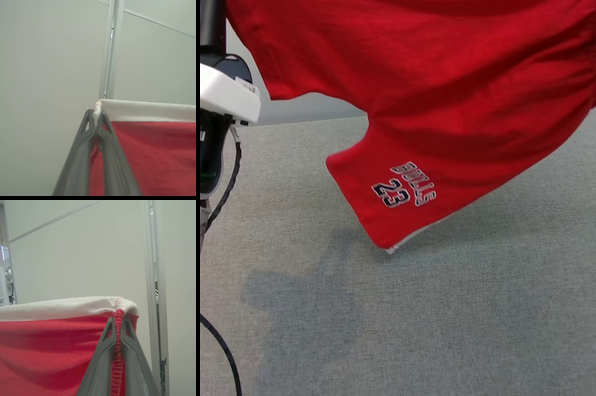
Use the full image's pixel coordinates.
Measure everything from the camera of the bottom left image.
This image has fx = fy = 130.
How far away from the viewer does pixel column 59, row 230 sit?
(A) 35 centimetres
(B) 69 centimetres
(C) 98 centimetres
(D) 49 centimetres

B

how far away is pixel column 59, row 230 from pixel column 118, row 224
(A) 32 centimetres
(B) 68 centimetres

A

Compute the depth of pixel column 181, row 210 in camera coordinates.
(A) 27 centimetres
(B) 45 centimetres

B

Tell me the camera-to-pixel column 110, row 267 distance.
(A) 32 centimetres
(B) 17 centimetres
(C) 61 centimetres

C

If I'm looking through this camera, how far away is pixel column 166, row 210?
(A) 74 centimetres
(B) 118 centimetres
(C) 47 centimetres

C

